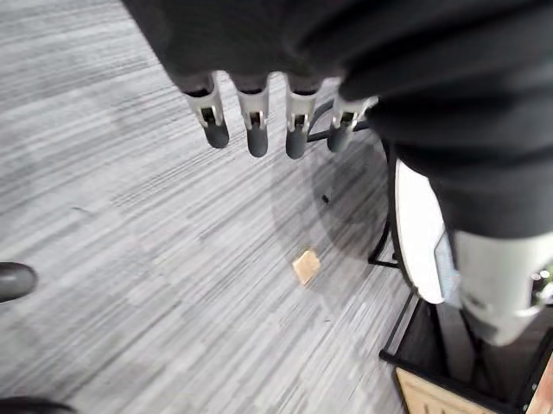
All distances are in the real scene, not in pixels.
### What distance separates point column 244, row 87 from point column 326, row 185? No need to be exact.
~85cm

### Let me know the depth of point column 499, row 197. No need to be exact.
~6cm

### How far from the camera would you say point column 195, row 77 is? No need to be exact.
~9cm

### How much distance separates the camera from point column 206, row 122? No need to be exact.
~14cm

